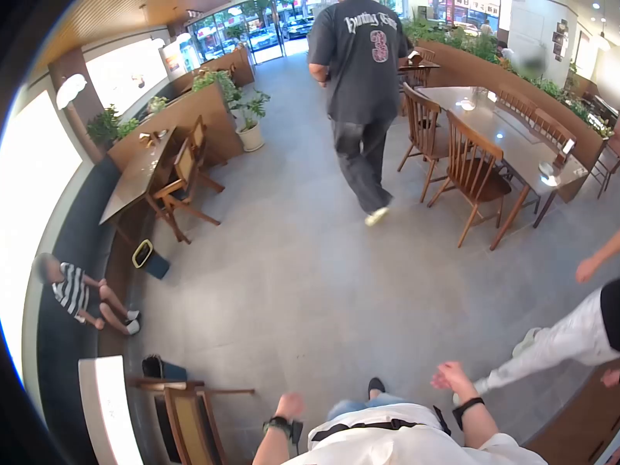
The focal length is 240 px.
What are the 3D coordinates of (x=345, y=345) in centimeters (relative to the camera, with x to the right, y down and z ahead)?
(18.4, 63.5, 122.1)

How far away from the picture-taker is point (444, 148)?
1.746 metres

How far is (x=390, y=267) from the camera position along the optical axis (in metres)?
1.369

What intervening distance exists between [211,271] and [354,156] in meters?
1.281

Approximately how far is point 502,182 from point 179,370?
2.507m

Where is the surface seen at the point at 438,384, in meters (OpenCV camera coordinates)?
(0.329, 0.419, 0.478)

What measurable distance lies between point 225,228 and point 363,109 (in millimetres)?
1404

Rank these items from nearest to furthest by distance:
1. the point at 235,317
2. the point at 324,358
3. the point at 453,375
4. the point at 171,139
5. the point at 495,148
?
1. the point at 453,375
2. the point at 495,148
3. the point at 324,358
4. the point at 235,317
5. the point at 171,139

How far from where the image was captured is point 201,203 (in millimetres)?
2173

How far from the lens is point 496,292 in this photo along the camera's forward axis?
114.2 cm

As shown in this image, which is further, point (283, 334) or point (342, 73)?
point (283, 334)

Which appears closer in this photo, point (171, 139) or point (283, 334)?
point (283, 334)

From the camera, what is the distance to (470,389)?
371 millimetres

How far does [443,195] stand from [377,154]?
0.677 meters

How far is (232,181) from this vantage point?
2199 millimetres

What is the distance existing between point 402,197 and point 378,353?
1.124m

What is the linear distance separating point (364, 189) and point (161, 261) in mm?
1801

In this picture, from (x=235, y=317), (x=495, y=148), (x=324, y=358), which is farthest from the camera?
(x=235, y=317)

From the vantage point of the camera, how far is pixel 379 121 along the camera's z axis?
1151mm

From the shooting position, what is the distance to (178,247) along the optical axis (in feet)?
6.295

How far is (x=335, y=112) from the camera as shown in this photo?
111.9 cm

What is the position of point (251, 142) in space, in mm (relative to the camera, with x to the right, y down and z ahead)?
(-656, -961, 2394)

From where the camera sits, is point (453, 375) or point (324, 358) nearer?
point (453, 375)
